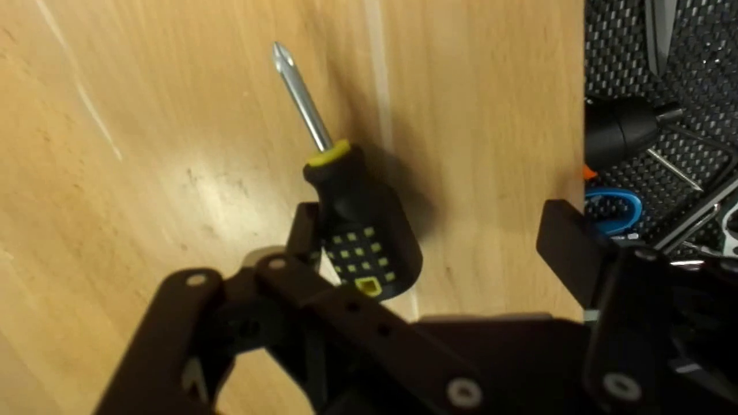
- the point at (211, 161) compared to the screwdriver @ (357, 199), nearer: the screwdriver @ (357, 199)
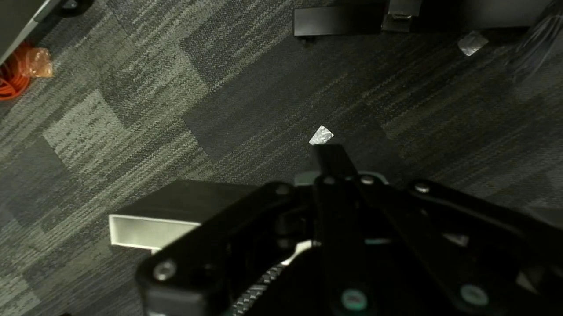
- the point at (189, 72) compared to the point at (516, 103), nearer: the point at (516, 103)
